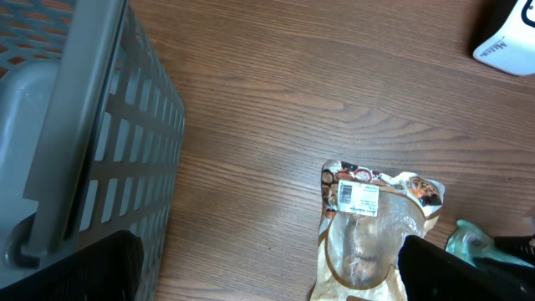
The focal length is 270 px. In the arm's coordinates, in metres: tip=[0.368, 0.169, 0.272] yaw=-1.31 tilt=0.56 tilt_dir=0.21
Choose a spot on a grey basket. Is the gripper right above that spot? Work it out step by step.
Grey basket: pixel (92, 105)
Spot straight below the gripper: (261, 196)
Error right in the picture: about -0.068 m
Error up in the picture: about 0.052 m
Picture right, in the arm's axes = (cos(yaw), sin(yaw)) = (cos(-1.31), sin(-1.31)) = (0.258, -0.966)
Picture up, in the arm's axes = (-sin(yaw), cos(yaw)) = (0.966, 0.258)
Move = error right * picture right + error up * picture up = -0.068 * (0.258, -0.966) + 0.052 * (0.966, 0.258) = (0.033, 0.079) m
New position = tip + move = (0.368, 0.169) + (0.033, 0.079) = (0.401, 0.248) m
Length of the move = sqrt(0.033^2 + 0.079^2) = 0.086 m
Lined up (within 0.02 m)? 0.086 >= 0.02, so no
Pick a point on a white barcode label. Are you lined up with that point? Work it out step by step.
White barcode label: pixel (357, 193)
Spot straight below the gripper: (261, 196)
Error right in the picture: about 0.120 m
Error up in the picture: about 0.006 m
Picture right, in the arm's axes = (cos(yaw), sin(yaw)) = (cos(-1.31), sin(-1.31)) = (0.258, -0.966)
Picture up, in the arm's axes = (-sin(yaw), cos(yaw)) = (0.966, 0.258)
Move = error right * picture right + error up * picture up = 0.120 * (0.258, -0.966) + 0.006 * (0.966, 0.258) = (0.037, -0.114) m
New position = tip + move = (0.368, 0.169) + (0.037, -0.114) = (0.405, 0.055) m
Length of the move = sqrt(0.037^2 + (-0.114)^2) = 0.120 m
Lined up (within 0.02 m)? 0.120 >= 0.02, so no
